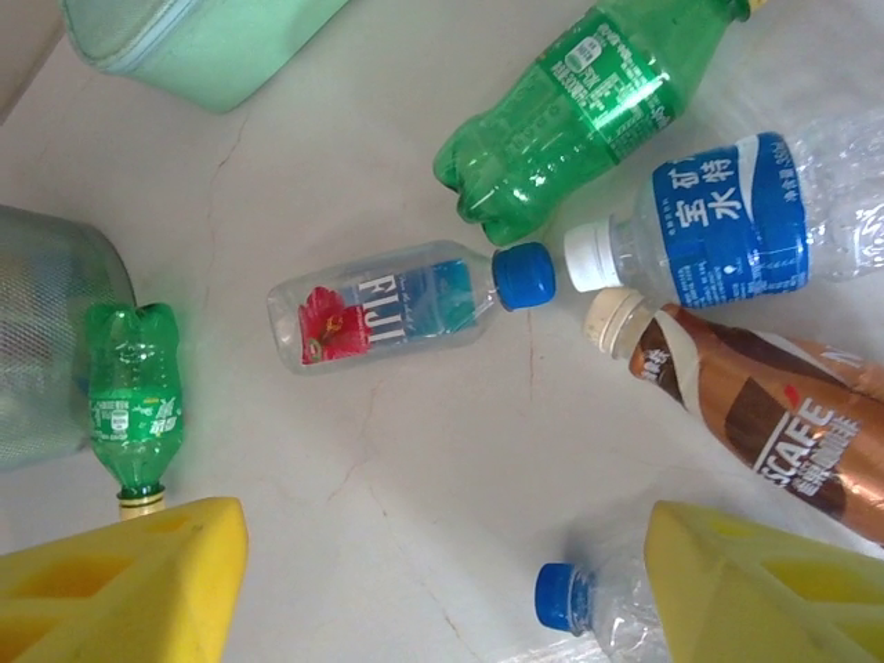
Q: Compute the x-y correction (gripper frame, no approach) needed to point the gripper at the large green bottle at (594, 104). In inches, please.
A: 2.4 right; 2.2 up
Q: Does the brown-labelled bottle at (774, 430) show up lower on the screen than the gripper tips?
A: nope
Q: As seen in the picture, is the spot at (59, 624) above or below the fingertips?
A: below
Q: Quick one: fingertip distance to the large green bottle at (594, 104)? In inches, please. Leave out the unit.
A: 7.5
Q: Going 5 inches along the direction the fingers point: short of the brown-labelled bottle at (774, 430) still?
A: nope
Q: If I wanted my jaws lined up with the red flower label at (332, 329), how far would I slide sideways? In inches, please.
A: 2.4 left
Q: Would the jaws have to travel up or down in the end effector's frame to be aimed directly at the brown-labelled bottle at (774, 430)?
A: down
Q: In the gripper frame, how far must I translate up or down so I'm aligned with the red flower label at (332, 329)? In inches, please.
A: 2.3 down
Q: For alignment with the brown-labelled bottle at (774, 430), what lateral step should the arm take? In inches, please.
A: 4.7 right
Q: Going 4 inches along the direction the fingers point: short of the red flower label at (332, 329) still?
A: yep
